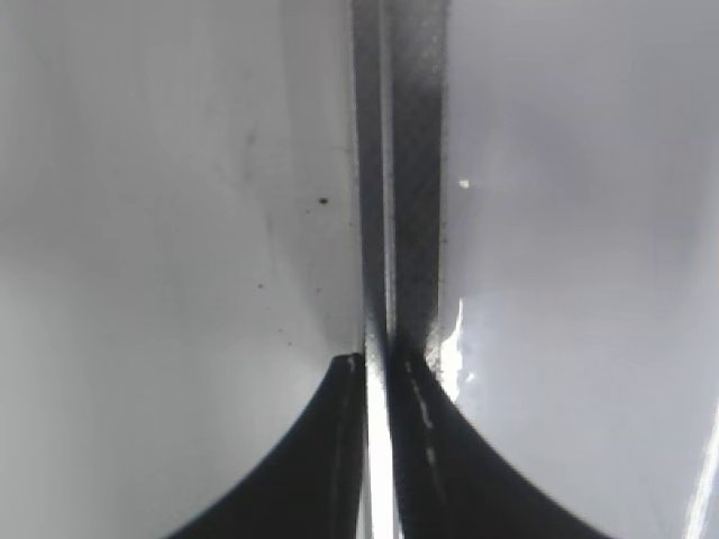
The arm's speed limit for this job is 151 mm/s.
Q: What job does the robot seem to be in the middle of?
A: Possibly handling or aligning a long strip
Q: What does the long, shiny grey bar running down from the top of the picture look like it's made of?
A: Metal, by the look of it
Q: From the camera, how far is the spot at pixel 378,314?
A: 12 centimetres
Q: Could you estimate how far the spot at pixel 482,256 is from the camera?
A: 11 centimetres
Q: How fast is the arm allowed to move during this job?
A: The arm may move at up to 151 mm/s.
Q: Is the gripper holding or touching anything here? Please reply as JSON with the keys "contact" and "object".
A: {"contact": "unclear", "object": "possibly a long, narrow grey strip between the dark fingertips"}
